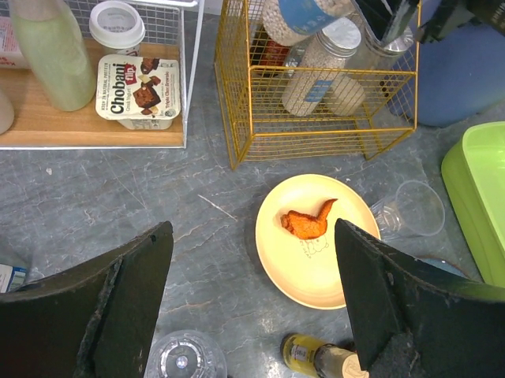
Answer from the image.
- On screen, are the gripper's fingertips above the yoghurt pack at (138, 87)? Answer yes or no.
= no
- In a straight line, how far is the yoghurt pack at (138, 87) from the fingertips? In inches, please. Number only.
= 14.3
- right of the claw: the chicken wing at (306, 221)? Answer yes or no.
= yes
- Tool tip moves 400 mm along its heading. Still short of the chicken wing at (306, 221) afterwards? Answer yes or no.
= no
